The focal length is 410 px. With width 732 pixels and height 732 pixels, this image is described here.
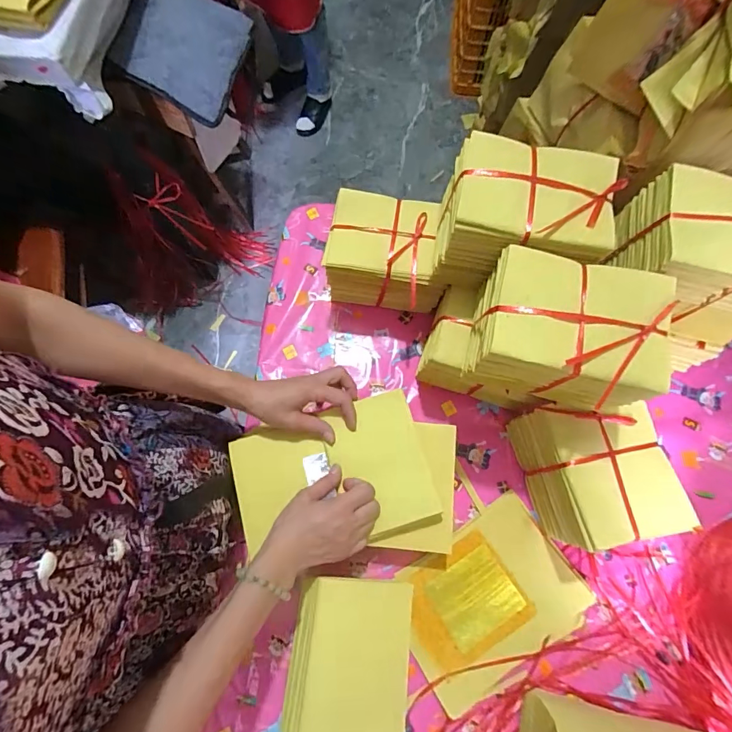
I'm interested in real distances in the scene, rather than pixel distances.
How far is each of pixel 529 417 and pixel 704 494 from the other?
30.2 cm

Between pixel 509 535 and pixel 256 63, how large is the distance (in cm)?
188.2

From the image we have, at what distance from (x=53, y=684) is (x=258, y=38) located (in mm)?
1923

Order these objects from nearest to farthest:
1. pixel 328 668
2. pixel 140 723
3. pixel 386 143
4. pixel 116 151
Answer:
pixel 140 723 → pixel 328 668 → pixel 116 151 → pixel 386 143

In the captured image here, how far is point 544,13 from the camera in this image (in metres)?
0.997

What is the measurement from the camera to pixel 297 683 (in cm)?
45.1

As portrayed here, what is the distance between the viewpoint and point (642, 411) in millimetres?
472

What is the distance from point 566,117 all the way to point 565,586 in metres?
0.711

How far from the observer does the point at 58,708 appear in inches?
8.44

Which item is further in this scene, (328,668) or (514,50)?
(514,50)

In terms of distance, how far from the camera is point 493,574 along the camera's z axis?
0.550m

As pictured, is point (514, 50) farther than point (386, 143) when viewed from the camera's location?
No

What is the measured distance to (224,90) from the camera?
0.999 m

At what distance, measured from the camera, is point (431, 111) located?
1.609m

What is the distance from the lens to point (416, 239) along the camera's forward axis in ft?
1.755

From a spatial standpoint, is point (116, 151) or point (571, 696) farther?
point (116, 151)

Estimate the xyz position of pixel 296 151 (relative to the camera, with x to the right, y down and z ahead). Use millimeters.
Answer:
(-277, -863, 1653)

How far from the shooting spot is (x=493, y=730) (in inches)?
19.76

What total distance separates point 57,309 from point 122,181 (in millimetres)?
938

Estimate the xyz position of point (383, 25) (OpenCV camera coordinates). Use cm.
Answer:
(7.6, -151.2, 183.0)

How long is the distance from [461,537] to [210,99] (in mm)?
1109

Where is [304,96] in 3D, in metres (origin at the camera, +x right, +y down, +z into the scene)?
(-0.238, -1.035, 1.583)

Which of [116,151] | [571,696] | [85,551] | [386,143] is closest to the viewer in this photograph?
[85,551]
